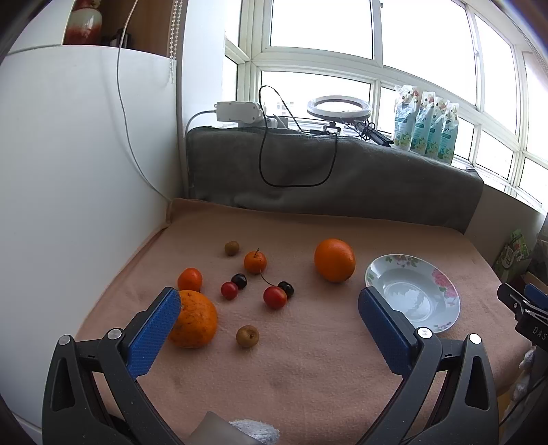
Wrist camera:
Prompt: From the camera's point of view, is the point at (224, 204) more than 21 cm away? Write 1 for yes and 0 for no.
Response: 1

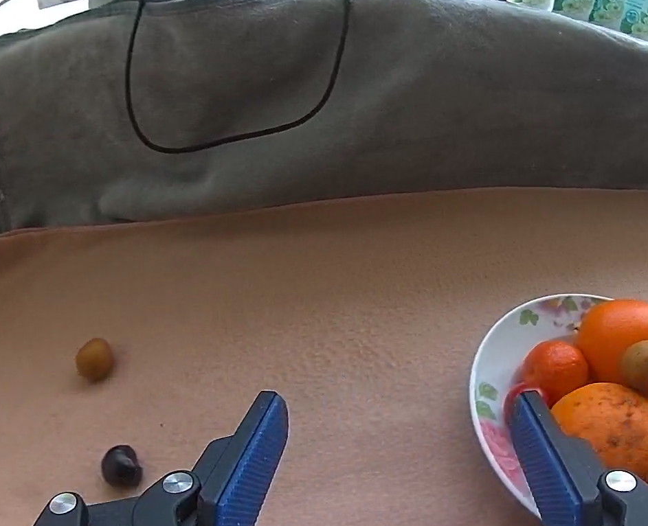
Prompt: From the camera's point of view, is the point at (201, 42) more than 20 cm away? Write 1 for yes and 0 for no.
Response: 1

